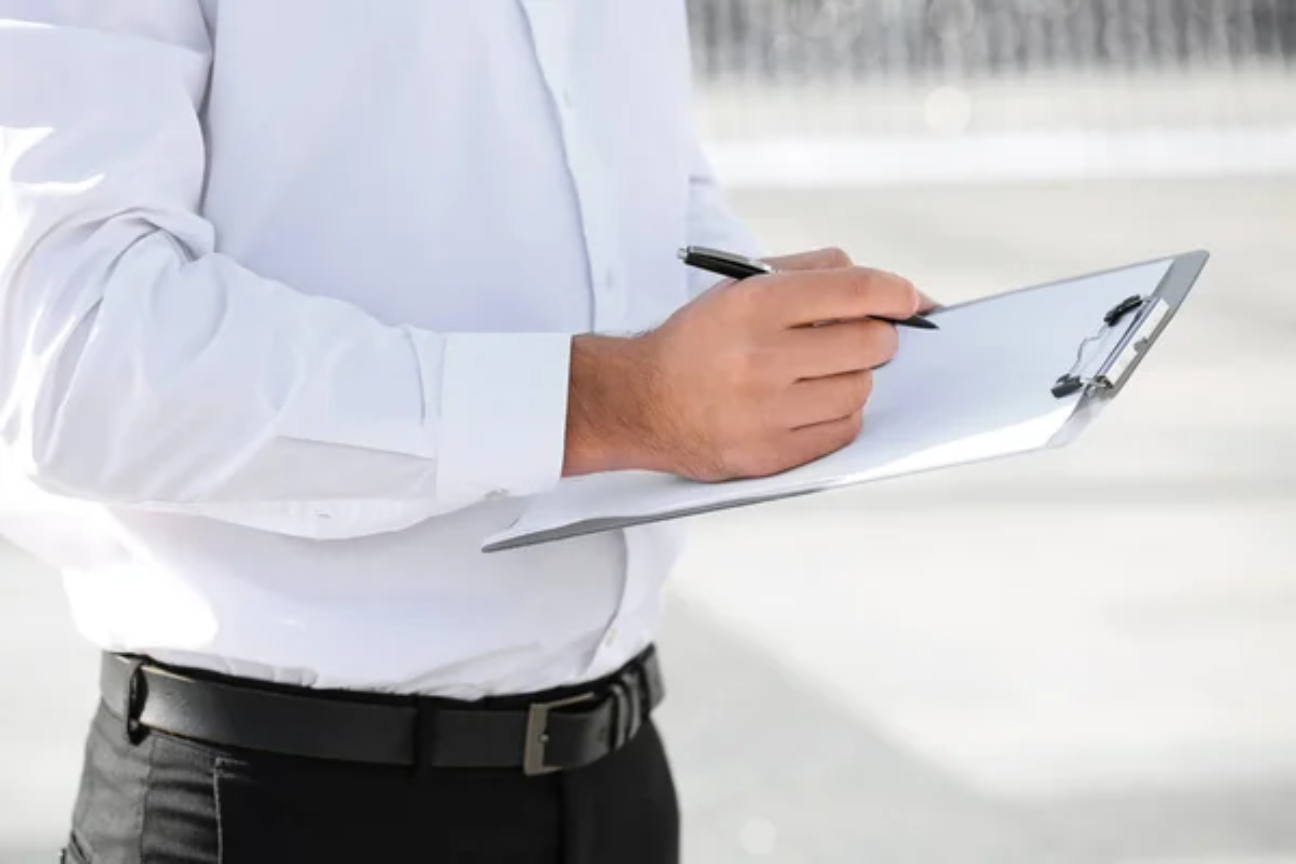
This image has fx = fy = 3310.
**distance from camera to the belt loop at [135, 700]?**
That's 1.73 meters.

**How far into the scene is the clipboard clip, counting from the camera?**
That's 1.53 meters.

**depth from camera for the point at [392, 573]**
Maybe 1.72 meters.

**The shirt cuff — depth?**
It's about 1.58 meters away.

